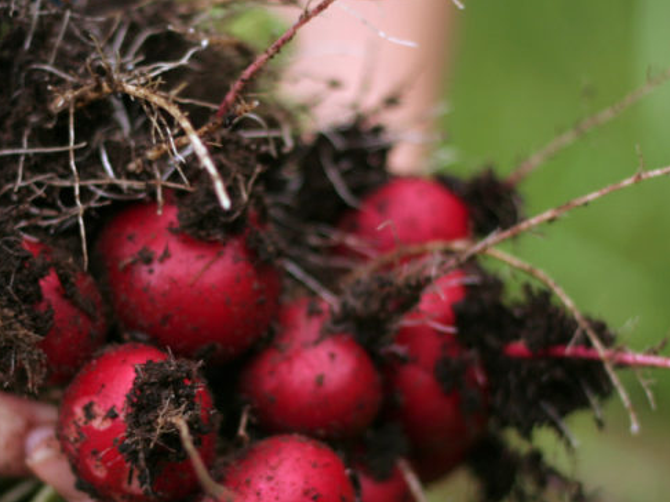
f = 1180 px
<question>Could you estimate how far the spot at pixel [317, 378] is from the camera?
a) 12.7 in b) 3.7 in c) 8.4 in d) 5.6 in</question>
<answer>c</answer>
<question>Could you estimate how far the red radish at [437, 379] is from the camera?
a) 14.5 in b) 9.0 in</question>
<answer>b</answer>
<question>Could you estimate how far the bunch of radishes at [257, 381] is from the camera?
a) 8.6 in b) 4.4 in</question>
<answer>a</answer>
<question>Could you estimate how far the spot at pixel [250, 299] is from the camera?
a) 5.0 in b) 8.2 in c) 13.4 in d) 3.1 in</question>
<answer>b</answer>
